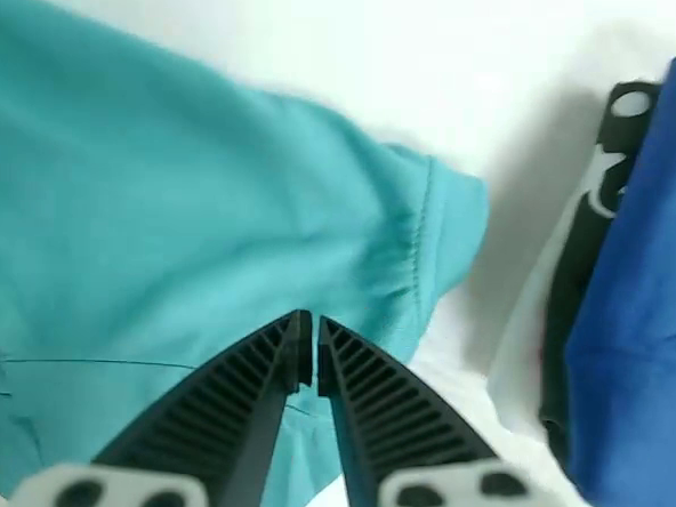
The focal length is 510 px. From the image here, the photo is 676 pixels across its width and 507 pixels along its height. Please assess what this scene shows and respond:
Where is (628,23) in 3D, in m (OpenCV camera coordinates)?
(0.112, -0.089, 0.199)

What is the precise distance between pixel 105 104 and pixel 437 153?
12.8cm

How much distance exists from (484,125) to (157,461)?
17.0 centimetres

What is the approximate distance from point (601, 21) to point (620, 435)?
0.503 ft

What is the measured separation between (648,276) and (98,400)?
205mm

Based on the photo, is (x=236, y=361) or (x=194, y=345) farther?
(x=194, y=345)

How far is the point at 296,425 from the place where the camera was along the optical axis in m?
0.22

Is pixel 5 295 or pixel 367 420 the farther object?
pixel 5 295

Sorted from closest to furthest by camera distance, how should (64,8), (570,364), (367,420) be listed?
(367,420), (570,364), (64,8)

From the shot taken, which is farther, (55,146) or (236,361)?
(55,146)

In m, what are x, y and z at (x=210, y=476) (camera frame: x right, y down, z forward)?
(-0.020, 0.035, 0.080)

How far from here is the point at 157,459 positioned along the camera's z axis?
0.271 feet

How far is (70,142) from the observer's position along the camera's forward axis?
0.20 metres

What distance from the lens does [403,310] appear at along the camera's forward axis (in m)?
0.21

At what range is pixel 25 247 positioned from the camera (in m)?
0.20

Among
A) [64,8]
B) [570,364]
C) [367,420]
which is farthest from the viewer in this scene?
[64,8]

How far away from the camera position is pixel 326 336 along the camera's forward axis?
0.12 m

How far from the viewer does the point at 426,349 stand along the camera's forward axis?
216 millimetres

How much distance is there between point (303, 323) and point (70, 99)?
0.14 metres

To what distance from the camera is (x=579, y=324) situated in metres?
0.15

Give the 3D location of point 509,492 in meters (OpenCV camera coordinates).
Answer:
(0.025, 0.034, 0.074)

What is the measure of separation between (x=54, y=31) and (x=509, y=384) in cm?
21.1

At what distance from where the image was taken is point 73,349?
20.9 centimetres
